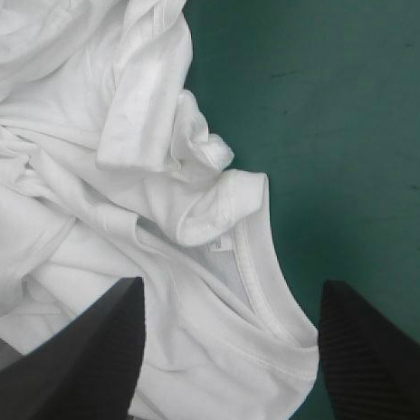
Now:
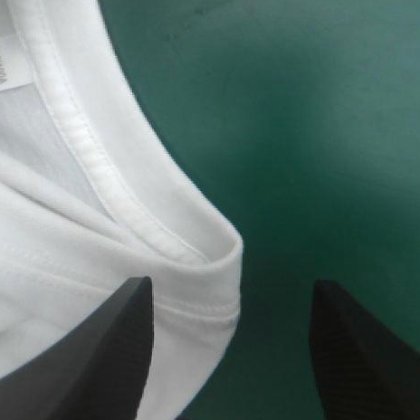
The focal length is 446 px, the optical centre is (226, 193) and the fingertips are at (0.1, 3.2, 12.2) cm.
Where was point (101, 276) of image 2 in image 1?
[248, 346]
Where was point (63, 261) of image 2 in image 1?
[231, 336]
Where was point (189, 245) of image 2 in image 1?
[293, 337]
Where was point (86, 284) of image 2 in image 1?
[240, 349]
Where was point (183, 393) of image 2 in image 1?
[279, 418]
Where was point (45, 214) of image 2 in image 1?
[228, 311]
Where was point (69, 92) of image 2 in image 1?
[249, 257]
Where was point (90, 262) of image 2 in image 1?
[244, 338]
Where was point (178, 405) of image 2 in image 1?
out of view
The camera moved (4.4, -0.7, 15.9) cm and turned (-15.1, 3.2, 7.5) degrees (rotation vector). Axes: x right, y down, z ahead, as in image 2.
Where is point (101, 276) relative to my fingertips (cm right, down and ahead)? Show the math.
In image 1: (248, 346)
Lens distortion: small
With the camera's turn undone = (248, 346) rotated by (15.1, -3.2, -7.5) degrees = (234, 221)
Disparity in x = 234 - 101 = 133 px
Pixels from centre = 234 - 226 = 8 px
Depth = (focal length * move right - pixels from centre * move ahead) / disparity = (446 * 4.4 - 8 * 15.9) / 133 = (1962.4 - 127.2) / 133 = 1835.2 / 133 = 13.8 cm
Right of the camera = (x - centre x) * depth / focal length = (101 - 226) * 13.8 / 446 = -3.9 cm
Down from the camera = (y - centre y) * depth / focal length = (276 - 193) * 13.8 / 446 = 2.6 cm
Offset = (right, down, depth) - fingertips = (-3.9, 2.6, 13.8) - (0.1, 3.2, 12.2) = (-4.0, -0.6, 1.6) cm
Would closing now pinch that exact spot? no
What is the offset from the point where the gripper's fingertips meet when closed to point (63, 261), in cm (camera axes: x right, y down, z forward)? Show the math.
In image 1: (231, 336)
Lens distortion: small
With the camera's turn undone = (231, 336) rotated by (15.1, -3.2, -7.5) degrees = (217, 214)
Disparity in x = 217 - 63 = 154 px
Pixels from centre = 217 - 226 = -9 px
Depth = (focal length * move right - pixels from centre * move ahead) / disparity = (446 * 4.4 - (-9) * 15.9) / 154 = (1962.4 - (-143.1)) / 154 = 2105.5 / 154 = 13.7 cm
Right of the camera = (x - centre x) * depth / focal length = (63 - 226) * 13.7 / 446 = -5.0 cm
Down from the camera = (y - centre y) * depth / focal length = (261 - 193) * 13.7 / 446 = 2.1 cm
Offset = (right, down, depth) - fingertips = (-5.0, 2.1, 13.7) - (0.1, 3.2, 12.2) = (-5.1, -1.1, 1.5) cm
Would closing now pinch that exact spot? no
